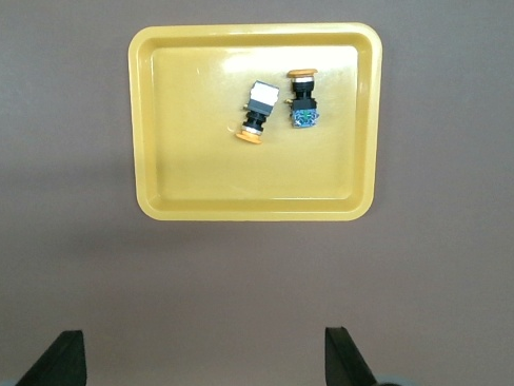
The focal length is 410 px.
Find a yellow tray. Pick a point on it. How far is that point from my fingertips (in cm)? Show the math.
Where the fingertips would meet: at (205, 335), depth: about 16.4 cm
Yellow tray: at (193, 74), depth: about 56.5 cm
Ahead = object depth - fingertip depth = 56.5 - 16.4 = 40.1 cm
Right of the fingertips: about -4.3 cm
Down from the fingertips: about -21.6 cm
Total distance = sqrt(ahead^2 + right^2 + down^2) = sqrt(40.1^2 + (-4.3)^2 + (-21.6)^2) = 45.7 cm
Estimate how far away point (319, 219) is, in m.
0.575
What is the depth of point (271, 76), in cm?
55.9
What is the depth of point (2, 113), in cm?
59.1
